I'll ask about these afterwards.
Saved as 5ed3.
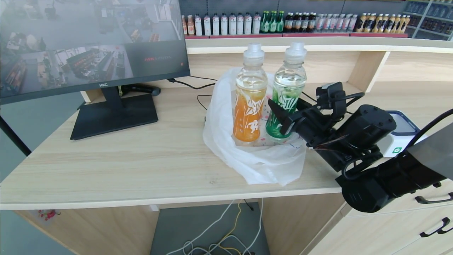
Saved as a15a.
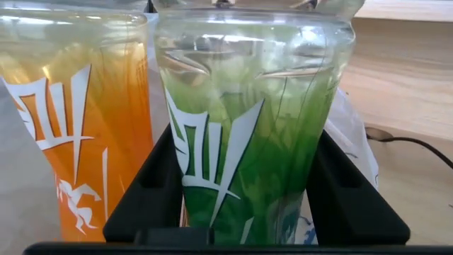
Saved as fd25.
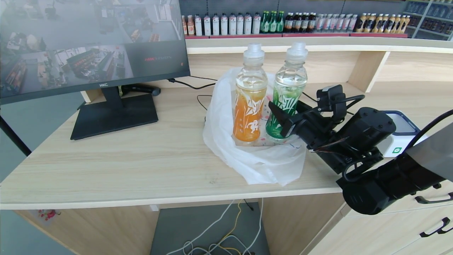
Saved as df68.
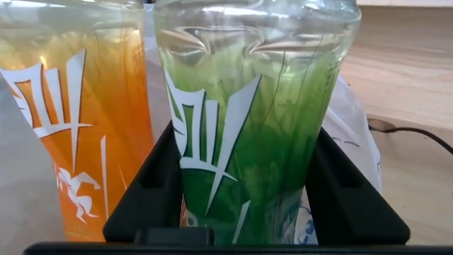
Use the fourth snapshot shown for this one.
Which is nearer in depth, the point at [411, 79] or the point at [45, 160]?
Comparing how far the point at [411, 79] and the point at [45, 160] are from the camera, the nearer is the point at [45, 160].
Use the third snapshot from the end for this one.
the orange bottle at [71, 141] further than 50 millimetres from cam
yes
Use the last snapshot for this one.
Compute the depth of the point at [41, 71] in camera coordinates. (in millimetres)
Judging by eye, the point at [41, 71] is 96 millimetres from the camera.
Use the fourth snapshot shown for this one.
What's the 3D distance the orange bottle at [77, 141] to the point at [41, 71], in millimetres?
Straight-line distance, the orange bottle at [77, 141] to the point at [41, 71]: 36 millimetres.
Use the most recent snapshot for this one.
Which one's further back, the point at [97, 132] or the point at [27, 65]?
As for the point at [97, 132] and the point at [27, 65], the farther away is the point at [97, 132].
